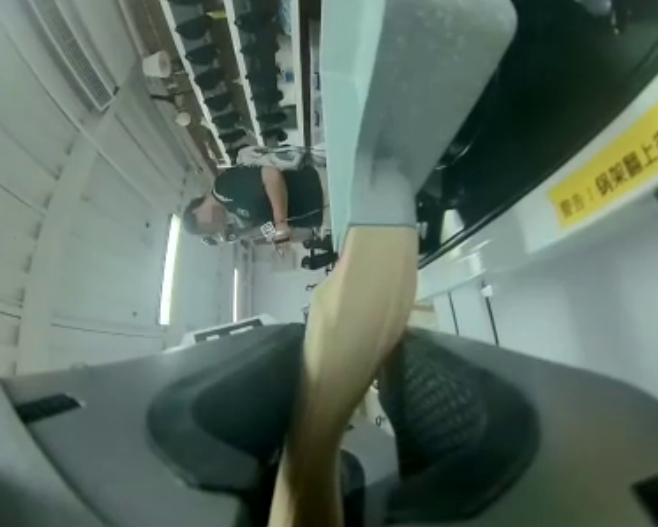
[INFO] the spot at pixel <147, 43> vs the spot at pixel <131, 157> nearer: spot at pixel <147, 43>
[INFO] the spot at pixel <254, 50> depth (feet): 4.6
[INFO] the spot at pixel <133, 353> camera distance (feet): 8.0
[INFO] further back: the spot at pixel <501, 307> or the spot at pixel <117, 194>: spot at pixel <117, 194>
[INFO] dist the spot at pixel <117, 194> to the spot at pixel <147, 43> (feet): 4.8
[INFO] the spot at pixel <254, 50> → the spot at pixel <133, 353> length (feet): 9.8
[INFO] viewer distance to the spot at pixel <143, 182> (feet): 8.5
